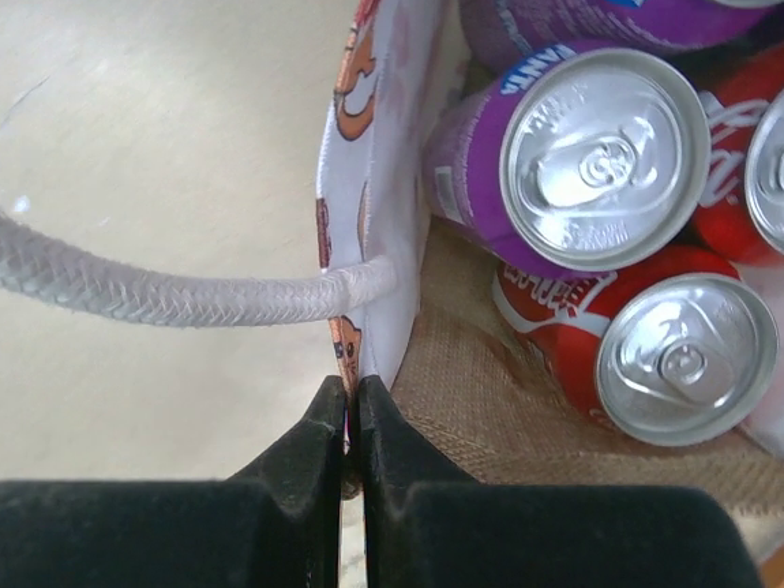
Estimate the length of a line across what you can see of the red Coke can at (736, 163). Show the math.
Actual size ≈ 5.0 cm
Endpoints: (736, 72), (736, 262)
Size in the image = 262 − 72 = 190 px
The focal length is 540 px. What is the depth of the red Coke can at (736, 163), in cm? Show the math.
Distance from the camera = focal length × actual size ÷ size in the image = 540 × 5.0 ÷ 190 = 14.2 cm
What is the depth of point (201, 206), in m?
0.252
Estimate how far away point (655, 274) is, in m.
0.147
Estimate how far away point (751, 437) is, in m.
0.166
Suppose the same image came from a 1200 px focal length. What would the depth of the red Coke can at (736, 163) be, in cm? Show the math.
Distance from the camera = focal length × actual size ÷ size in the image = 1200 × 5.0 ÷ 190 = 31.6 cm
